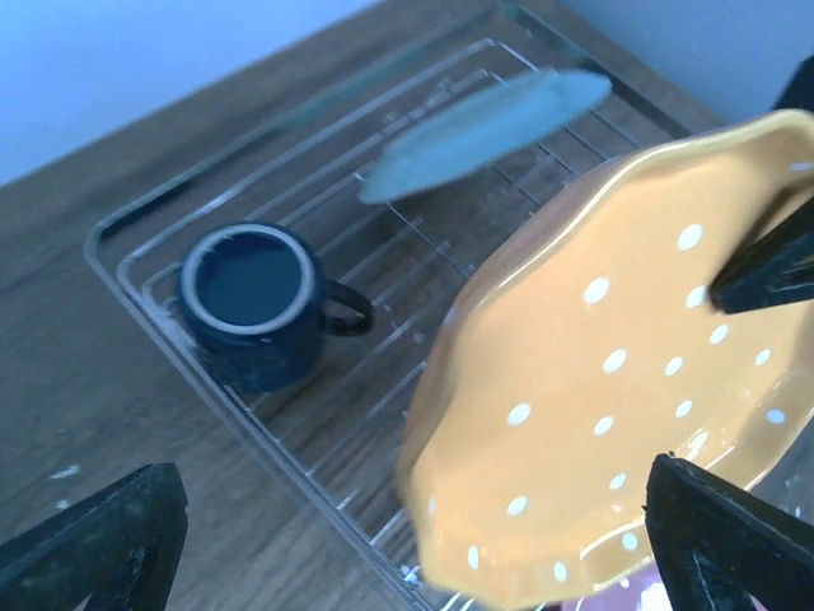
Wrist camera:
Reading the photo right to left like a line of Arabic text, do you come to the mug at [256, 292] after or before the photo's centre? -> After
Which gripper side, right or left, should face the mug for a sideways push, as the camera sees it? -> Left
